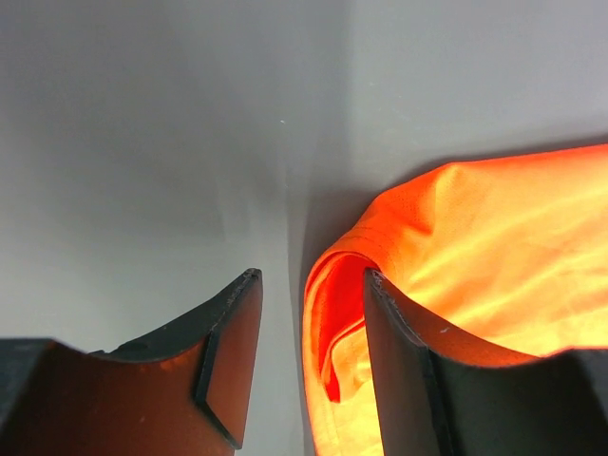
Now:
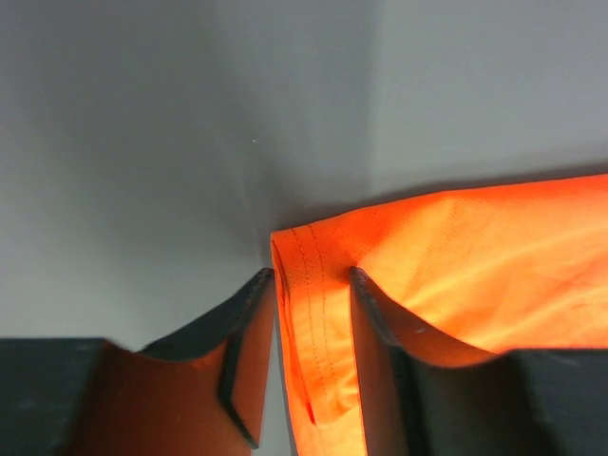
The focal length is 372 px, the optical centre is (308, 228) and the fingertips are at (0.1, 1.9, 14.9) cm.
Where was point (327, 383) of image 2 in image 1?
[349, 361]
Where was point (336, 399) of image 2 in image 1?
[354, 375]
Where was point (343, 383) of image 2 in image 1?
[357, 355]
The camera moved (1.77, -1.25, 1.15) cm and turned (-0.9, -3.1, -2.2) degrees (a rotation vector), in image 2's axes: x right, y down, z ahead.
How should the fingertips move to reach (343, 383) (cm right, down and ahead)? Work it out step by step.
Same point in image 1: (357, 355)
Lens distortion: small
With the camera's turn undone = (357, 355) rotated by (0.9, 3.1, 2.2) degrees = (372, 352)
Shift in y = 352 − 383 = -31 px
Pixels from centre = 352 − 228 = 124 px
Depth = (focal length × move down − pixels from centre × move ahead) ÷ shift = (372 × (-1.25) − 124 × 1.15) ÷ (-31) = (-465 − 142.6) ÷ (-31) = -607.6 ÷ (-31) = 19.6 cm
Right of the camera = (x − centre x) × depth ÷ focal length = (343 − 308) × 19.6 ÷ 372 = 1.8 cm
Down from the camera = (y − centre y) × depth ÷ focal length = (383 − 228) × 19.6 ÷ 372 = 8.2 cm
Offset = (right, down, depth) − fingertips = (1.8, 8.2, 19.6) − (0.1, 1.9, 14.9) = (1.7, 6.3, 4.7) cm
Would the fingertips close on that exact spot? no
